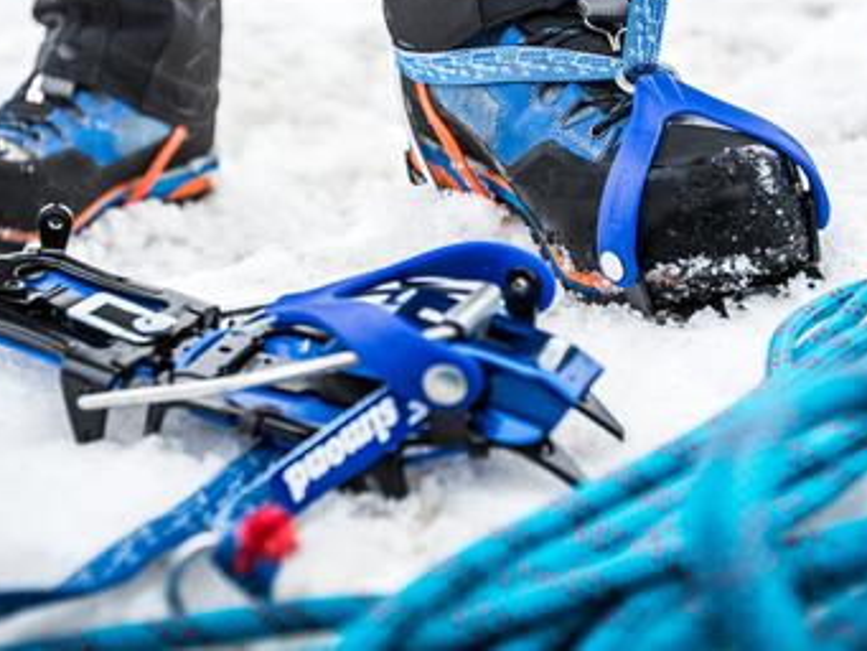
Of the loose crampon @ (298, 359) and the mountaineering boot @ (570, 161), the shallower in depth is the loose crampon.
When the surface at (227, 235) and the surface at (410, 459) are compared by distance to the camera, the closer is the surface at (410, 459).
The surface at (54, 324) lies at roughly 799 mm from the camera.
